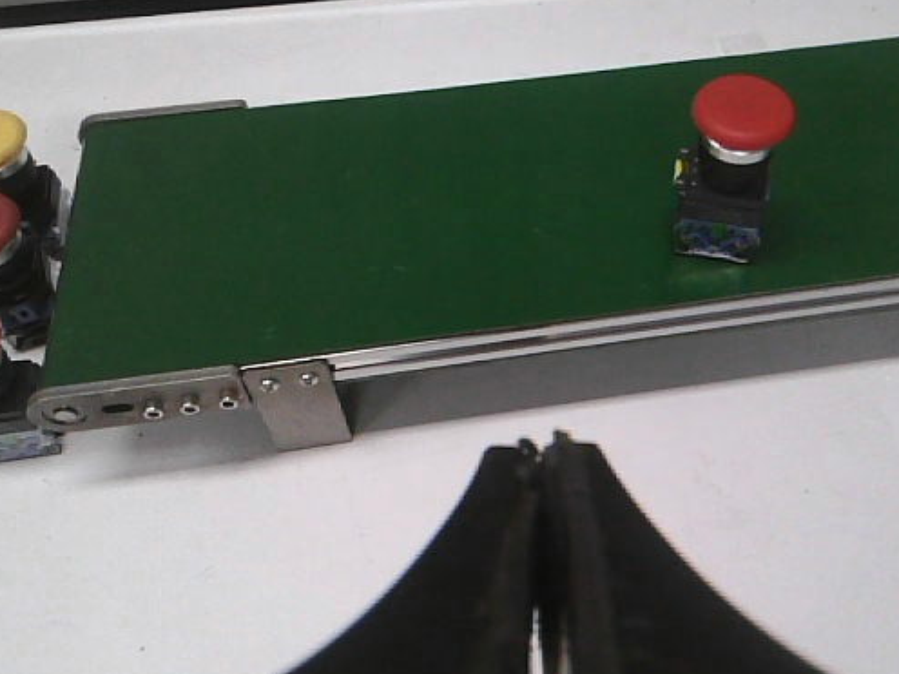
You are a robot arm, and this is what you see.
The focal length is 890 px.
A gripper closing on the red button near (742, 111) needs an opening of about 0.038 meters.
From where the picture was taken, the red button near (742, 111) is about 0.343 meters away.
